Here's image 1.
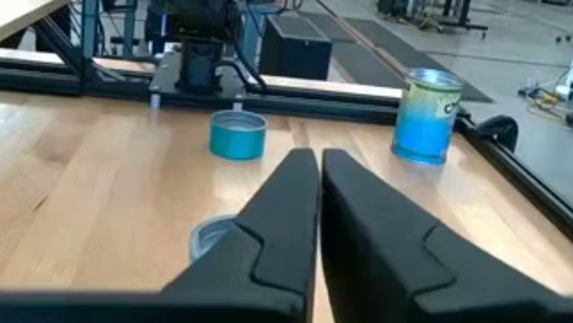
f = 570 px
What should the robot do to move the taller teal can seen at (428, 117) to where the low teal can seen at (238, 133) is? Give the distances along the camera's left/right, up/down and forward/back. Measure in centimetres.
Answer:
left by 21.9, then down by 1.4, then back by 4.6
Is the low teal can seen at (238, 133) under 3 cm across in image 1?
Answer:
no
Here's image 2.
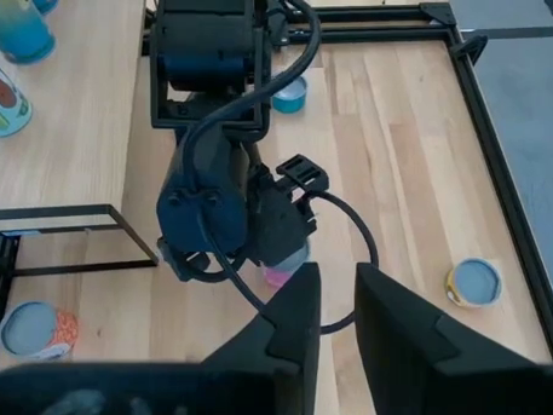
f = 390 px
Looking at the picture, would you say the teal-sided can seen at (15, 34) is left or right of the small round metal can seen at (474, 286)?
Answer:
left
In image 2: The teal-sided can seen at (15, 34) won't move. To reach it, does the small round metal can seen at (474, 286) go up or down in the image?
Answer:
up
